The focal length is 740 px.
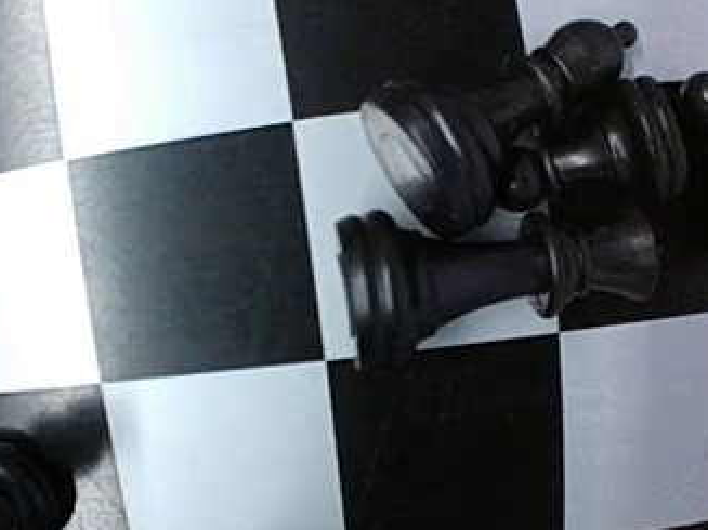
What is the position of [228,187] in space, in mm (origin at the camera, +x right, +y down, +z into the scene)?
(-16, -10, 95)

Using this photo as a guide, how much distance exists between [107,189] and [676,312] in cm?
8.0

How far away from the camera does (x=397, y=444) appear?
9.9cm

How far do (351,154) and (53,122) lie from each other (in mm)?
41

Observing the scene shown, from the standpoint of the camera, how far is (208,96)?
0.094 metres

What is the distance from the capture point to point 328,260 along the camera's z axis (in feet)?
0.316

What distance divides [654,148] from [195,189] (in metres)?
0.057

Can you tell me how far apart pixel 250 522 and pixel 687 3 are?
0.095 m

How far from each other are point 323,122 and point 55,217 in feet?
0.127

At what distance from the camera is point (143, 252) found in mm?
96

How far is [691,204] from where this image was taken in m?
0.095

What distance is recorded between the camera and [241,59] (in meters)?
0.094

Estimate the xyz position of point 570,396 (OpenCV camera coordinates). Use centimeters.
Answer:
(3.0, 1.7, 9.8)

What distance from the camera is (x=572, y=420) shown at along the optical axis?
0.322ft

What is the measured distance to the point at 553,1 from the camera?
0.093m

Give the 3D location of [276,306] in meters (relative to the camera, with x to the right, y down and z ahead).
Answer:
(-0.010, 0.005, 0.097)

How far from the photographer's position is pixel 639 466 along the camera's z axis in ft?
0.325

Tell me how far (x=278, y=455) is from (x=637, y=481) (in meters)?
0.052
